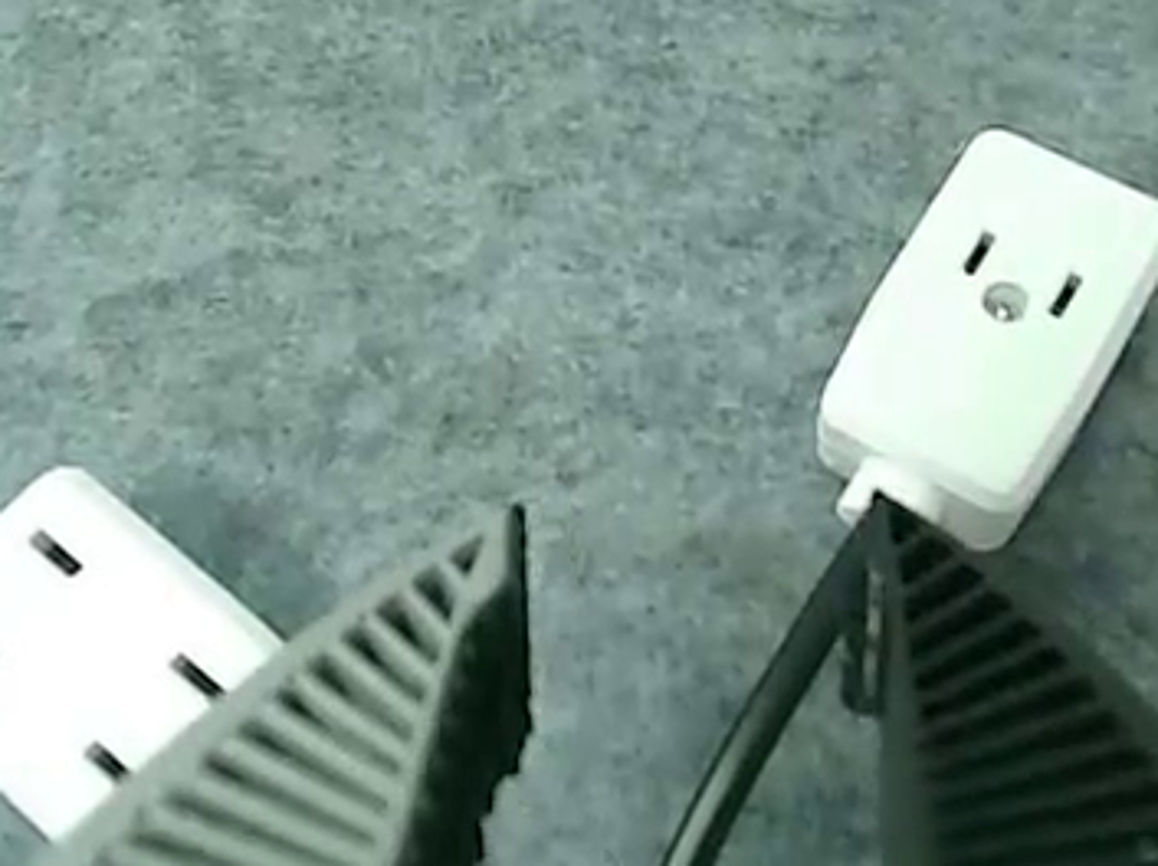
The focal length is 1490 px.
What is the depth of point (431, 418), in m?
0.167
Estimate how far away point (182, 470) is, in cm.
16.3
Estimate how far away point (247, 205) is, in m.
0.176
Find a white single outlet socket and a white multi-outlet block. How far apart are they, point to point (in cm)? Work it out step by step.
White single outlet socket: at (1005, 329), depth ≈ 15.6 cm
White multi-outlet block: at (63, 647), depth ≈ 13.7 cm
Offset in the image plane ≈ 9.5 cm
Depth offset = 15.6 - 13.7 = 1.9 cm
Total distance = √(offset in the image plane² + depth offset²) = √(9.5² + 1.9²) = 9.7 cm
